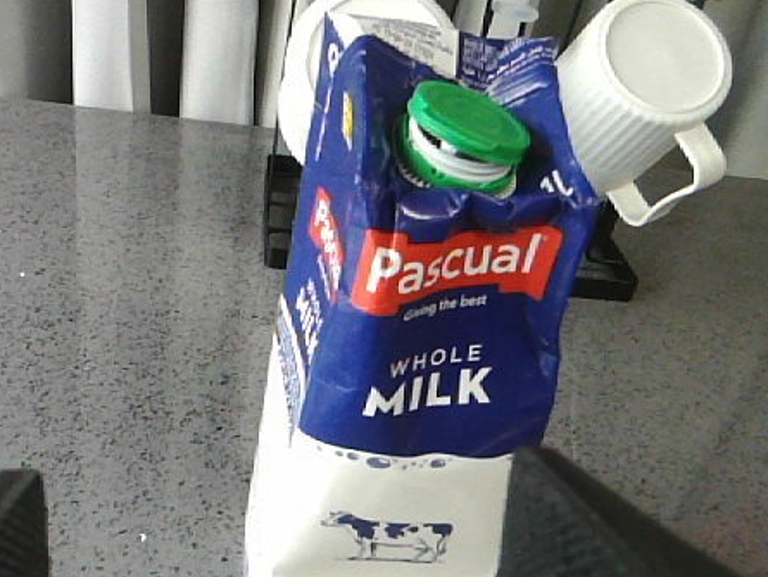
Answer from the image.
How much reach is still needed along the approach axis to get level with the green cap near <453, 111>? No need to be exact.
Around 10cm forward.

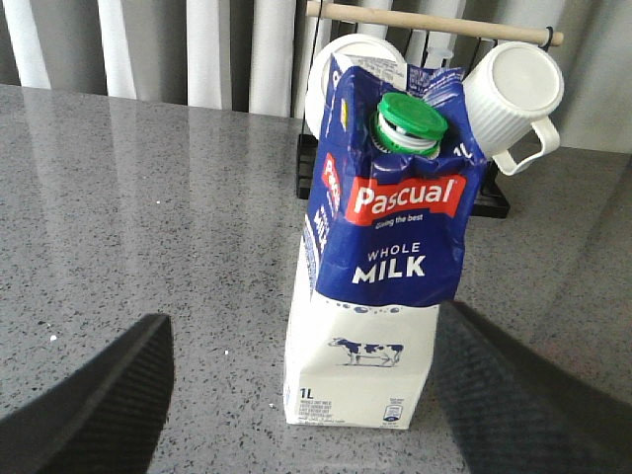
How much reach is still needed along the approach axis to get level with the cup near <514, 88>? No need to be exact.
Around 33cm forward.

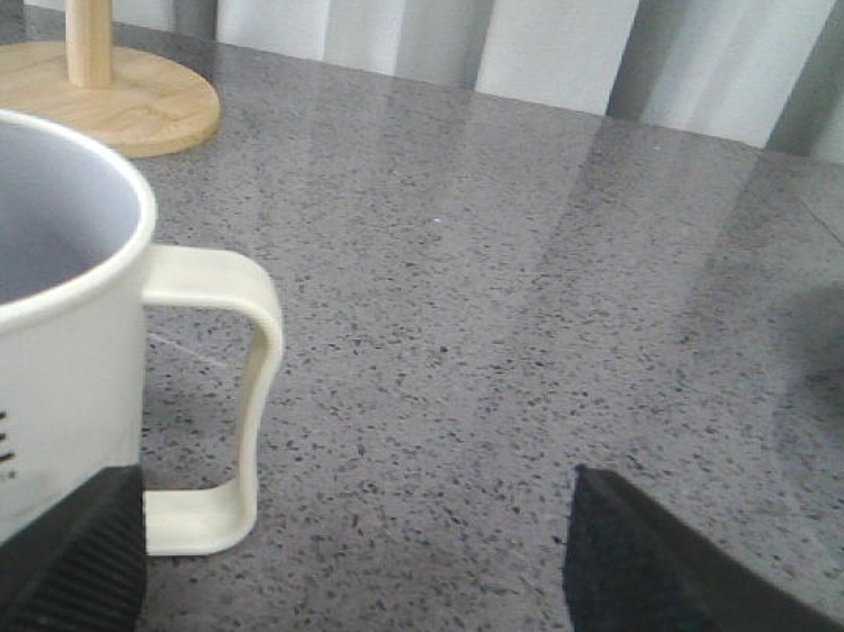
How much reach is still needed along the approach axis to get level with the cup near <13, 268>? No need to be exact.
Around 7cm forward.

